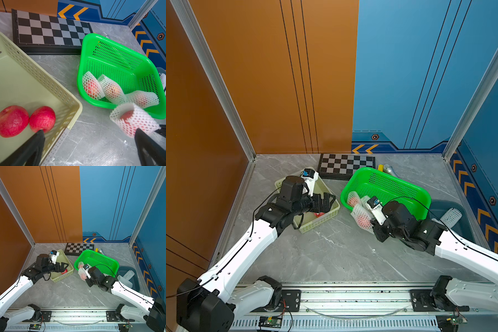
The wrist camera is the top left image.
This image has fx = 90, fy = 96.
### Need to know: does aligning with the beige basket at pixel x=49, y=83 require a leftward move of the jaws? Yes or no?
yes

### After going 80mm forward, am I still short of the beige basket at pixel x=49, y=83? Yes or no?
yes

